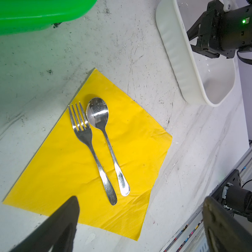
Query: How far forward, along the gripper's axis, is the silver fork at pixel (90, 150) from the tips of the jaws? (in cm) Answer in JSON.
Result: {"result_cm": 11.6}
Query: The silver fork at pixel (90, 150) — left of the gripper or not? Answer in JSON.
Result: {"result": true}
